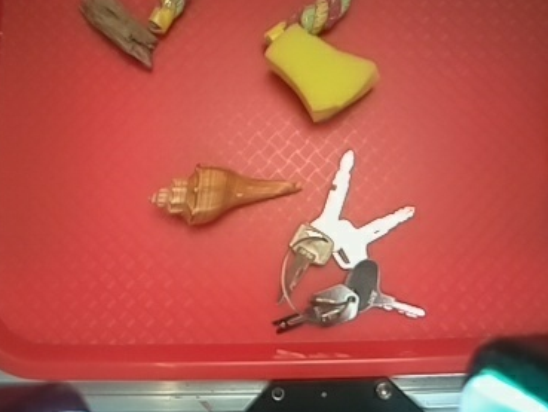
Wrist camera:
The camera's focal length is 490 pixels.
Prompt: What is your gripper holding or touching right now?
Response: My gripper doesn't appear to be holding or touching anything.

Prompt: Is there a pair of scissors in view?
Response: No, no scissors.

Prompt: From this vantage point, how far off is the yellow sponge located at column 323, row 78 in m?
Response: 0.275

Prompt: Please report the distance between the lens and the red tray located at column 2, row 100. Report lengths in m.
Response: 0.306

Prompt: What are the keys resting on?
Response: The red tray.

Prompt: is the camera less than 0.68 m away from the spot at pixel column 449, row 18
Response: yes

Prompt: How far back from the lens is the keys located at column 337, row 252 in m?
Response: 0.287

